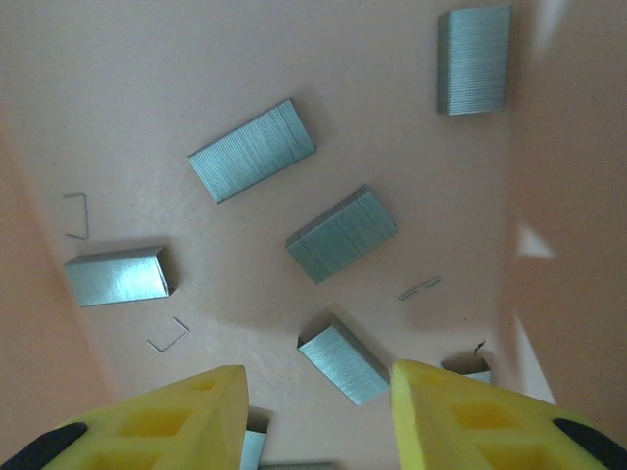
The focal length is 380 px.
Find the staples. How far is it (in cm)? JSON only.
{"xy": [253, 150], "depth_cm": 8.5}
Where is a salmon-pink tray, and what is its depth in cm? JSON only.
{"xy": [196, 69], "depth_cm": 8.4}
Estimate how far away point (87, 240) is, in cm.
10.1
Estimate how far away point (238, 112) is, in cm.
8.8
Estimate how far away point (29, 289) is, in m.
0.095
